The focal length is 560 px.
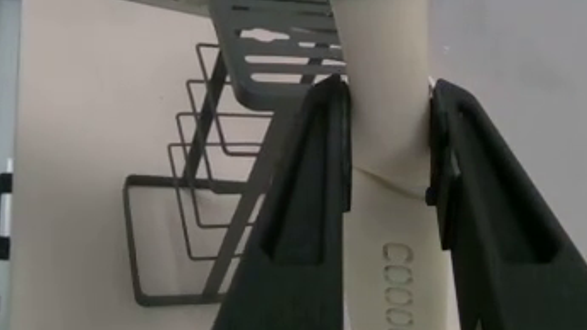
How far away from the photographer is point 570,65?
67.3cm

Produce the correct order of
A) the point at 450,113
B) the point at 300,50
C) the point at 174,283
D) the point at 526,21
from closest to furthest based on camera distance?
the point at 450,113 < the point at 300,50 < the point at 174,283 < the point at 526,21

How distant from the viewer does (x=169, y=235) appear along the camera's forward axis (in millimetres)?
450

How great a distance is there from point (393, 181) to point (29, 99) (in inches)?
18.44

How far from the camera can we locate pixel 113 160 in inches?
19.31

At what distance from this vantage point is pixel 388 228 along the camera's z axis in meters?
0.129

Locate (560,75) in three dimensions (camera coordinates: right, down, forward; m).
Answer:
(0.353, -0.117, 0.690)

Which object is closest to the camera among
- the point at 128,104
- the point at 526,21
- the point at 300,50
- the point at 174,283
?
the point at 300,50

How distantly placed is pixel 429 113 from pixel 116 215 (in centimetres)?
37.8

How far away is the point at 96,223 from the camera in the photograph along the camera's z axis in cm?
44.1

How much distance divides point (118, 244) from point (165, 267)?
0.040 meters

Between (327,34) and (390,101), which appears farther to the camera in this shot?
(327,34)

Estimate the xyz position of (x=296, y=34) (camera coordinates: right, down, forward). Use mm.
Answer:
(2, -82, 344)

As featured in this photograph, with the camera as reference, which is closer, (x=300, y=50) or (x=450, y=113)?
(x=450, y=113)

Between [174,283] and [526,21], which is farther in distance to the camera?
[526,21]

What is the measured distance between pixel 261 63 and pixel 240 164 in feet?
0.774

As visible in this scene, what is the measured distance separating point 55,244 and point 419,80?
37.0cm

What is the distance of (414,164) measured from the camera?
119mm

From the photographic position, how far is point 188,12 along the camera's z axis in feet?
2.311

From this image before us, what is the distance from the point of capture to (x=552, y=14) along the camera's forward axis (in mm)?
701

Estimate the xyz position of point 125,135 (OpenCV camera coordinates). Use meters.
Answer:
(-0.151, -0.028, 0.516)

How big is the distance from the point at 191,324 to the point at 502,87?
58.4cm

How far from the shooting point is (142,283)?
41.5cm
